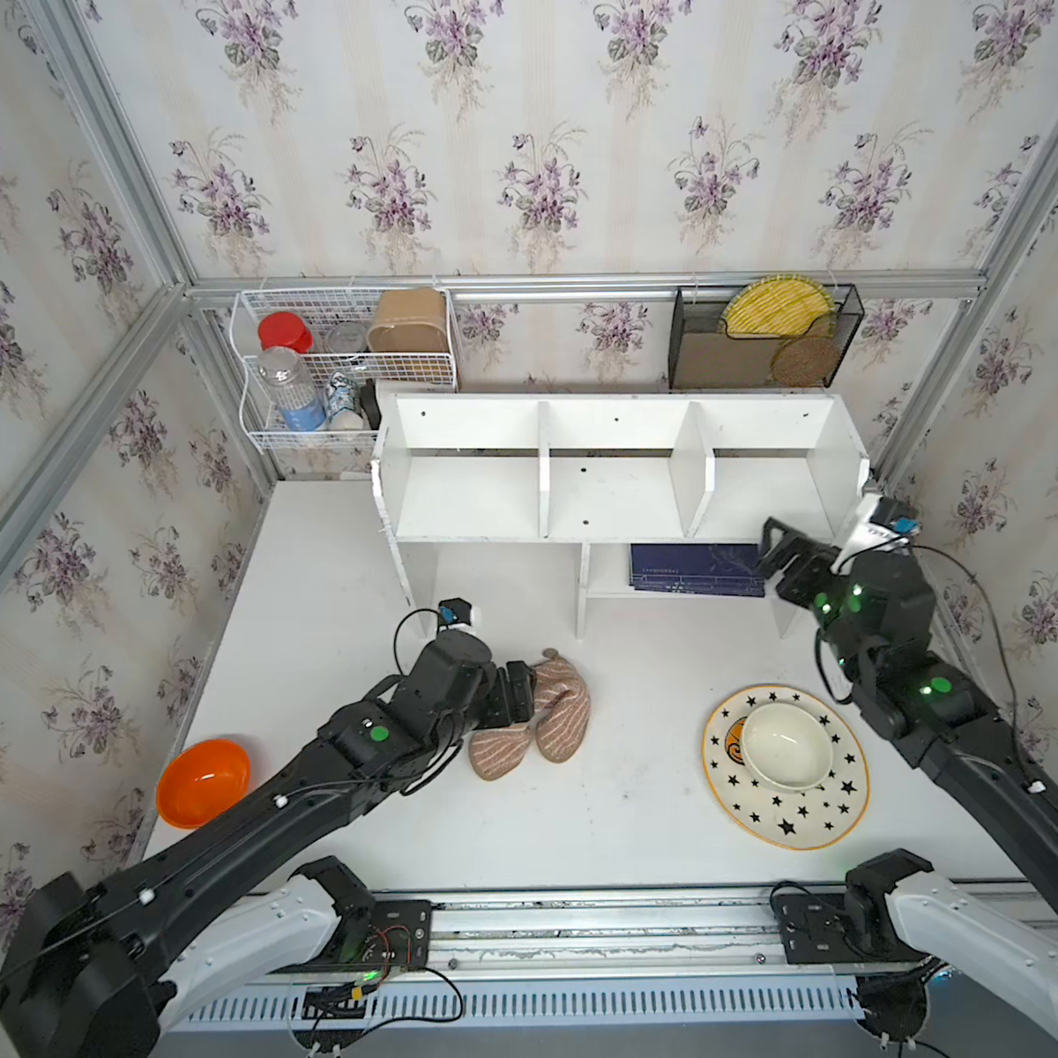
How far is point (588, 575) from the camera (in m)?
0.88
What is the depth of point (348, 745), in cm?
54.7
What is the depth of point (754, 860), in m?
0.81
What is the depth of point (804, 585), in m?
0.67
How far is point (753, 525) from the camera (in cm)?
82.4
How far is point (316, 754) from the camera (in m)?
0.54
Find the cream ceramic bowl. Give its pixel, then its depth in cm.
(786, 745), 87.9 cm
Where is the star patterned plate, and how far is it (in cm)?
(816, 818), 82.1 cm
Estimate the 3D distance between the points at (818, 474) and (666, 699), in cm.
37.9
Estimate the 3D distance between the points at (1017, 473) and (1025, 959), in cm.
70.8
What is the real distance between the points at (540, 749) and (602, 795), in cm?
10.0
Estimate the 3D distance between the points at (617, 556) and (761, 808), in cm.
38.6
